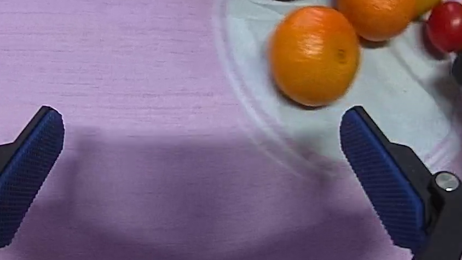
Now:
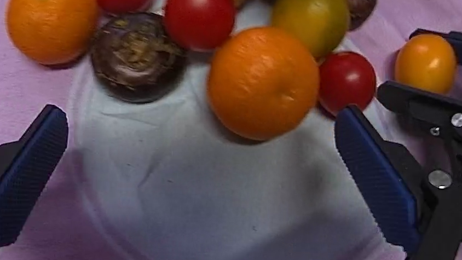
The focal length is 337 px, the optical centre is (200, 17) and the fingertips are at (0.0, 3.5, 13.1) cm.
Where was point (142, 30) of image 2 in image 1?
out of view
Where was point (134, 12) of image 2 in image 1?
out of view
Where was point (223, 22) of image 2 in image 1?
out of view
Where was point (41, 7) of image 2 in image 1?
out of view
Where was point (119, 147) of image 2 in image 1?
[260, 26]
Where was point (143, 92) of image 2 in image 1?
out of view
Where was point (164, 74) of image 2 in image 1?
out of view
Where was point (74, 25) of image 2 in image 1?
out of view
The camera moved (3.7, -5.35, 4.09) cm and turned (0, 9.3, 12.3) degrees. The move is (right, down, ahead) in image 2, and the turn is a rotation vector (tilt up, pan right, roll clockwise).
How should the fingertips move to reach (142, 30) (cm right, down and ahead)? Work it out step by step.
In image 1: out of view, so can't triangulate
Depth by eye ~ 14.2 cm
Right of the camera = (x - centre x) * depth / focal length = (142 - 200) * 14.2 / 337 = -2.4 cm
Down from the camera = (y - centre y) * depth / focal length = (30 - 17) * 14.2 / 337 = 0.5 cm
From the fingertips = (right, down, depth) - fingertips = (-2.4, 0.5, 14.2) - (0.0, 3.5, 13.1) = (-2.4, -3.0, 1.1) cm
Would closing now pinch that exact spot? no
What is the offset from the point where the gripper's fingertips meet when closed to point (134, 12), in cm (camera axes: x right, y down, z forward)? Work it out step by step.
In image 1: out of view, so can't triangulate
Depth by eye ~ 15.4 cm
Right of the camera = (x - centre x) * depth / focal length = (134 - 200) * 15.4 / 337 = -3.0 cm
Down from the camera = (y - centre y) * depth / focal length = (12 - 17) * 15.4 / 337 = -0.2 cm
From the fingertips = (right, down, depth) - fingertips = (-3.0, -0.2, 15.4) - (0.0, 3.5, 13.1) = (-3.0, -3.7, 2.3) cm
Would closing now pinch that exact spot? no
